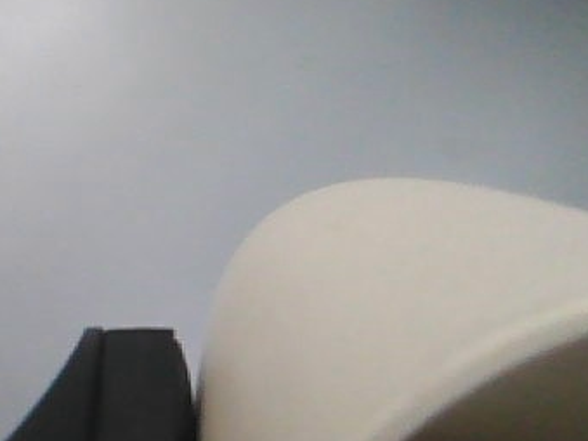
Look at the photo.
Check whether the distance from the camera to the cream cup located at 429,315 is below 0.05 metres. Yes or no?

no

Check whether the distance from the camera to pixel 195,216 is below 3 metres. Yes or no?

yes

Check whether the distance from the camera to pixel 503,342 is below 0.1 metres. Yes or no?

yes

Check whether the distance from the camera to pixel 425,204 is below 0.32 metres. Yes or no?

yes

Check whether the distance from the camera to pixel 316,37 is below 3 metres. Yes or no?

yes

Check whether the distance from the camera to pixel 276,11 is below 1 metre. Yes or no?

no

